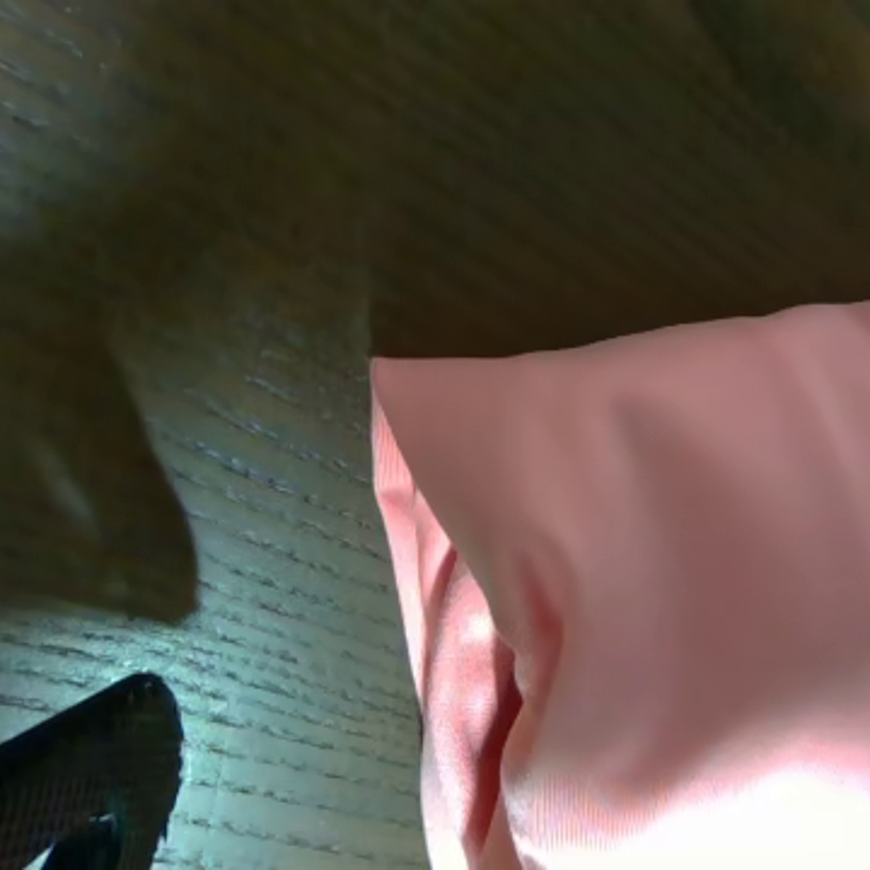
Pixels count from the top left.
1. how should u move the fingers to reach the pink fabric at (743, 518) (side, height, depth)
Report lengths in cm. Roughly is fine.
right by 2; up by 3; forward by 0
